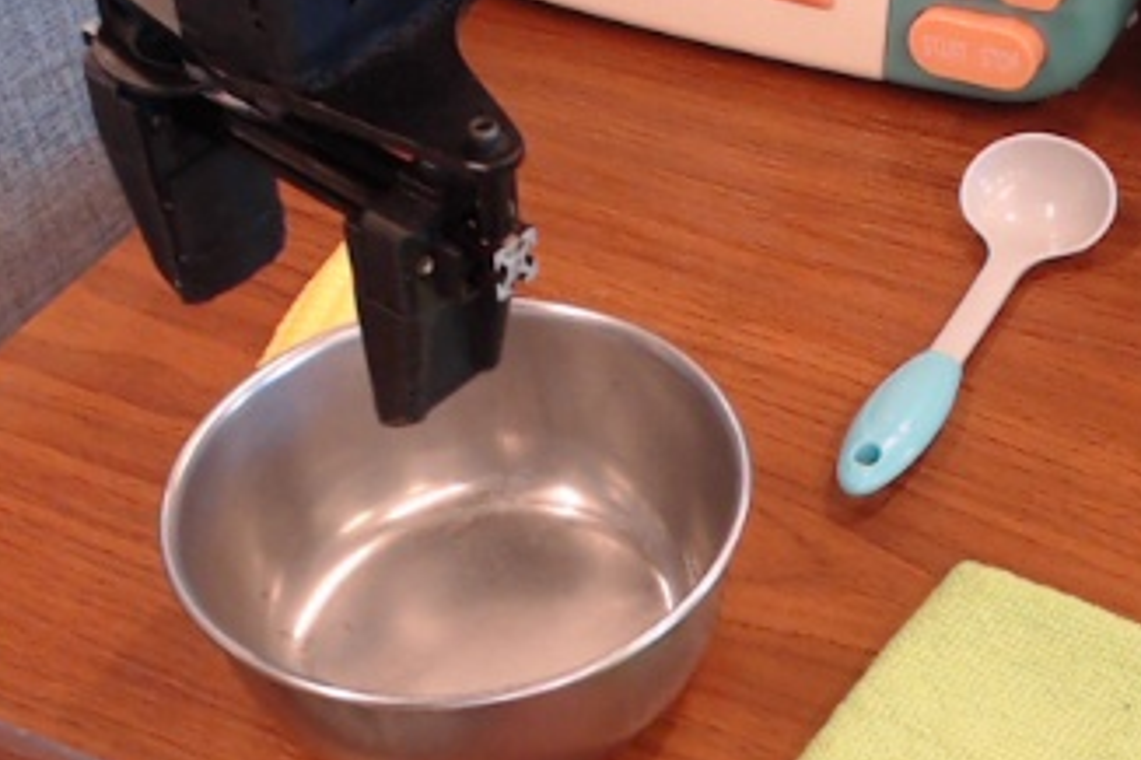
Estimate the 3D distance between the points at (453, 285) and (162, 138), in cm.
6.6
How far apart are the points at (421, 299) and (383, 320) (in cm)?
1.0
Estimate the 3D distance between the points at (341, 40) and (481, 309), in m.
0.057
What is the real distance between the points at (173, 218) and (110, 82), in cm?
2.9
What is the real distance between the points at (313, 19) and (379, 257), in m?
0.039
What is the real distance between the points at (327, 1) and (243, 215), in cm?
7.9
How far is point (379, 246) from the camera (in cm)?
35.1
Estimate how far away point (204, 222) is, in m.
0.404
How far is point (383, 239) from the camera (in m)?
0.351
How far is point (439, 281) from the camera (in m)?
0.361
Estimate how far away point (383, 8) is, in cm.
35.5
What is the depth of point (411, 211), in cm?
35.3
